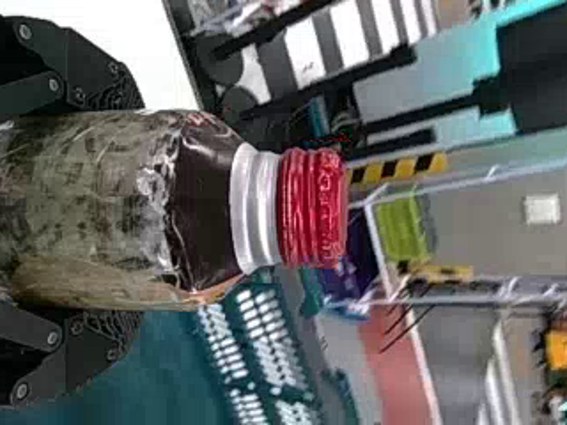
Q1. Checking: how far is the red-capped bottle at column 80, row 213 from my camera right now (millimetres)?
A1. The depth is 119 mm.

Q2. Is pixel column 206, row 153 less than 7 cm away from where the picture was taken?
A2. Nope

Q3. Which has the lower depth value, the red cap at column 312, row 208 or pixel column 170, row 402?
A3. The red cap at column 312, row 208, by the look of it.

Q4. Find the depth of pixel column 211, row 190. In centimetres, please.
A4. I'd estimate 12.1 cm.

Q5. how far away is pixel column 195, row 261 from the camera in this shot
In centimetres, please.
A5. Estimated at 12.1 cm.

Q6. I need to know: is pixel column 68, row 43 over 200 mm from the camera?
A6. Nope

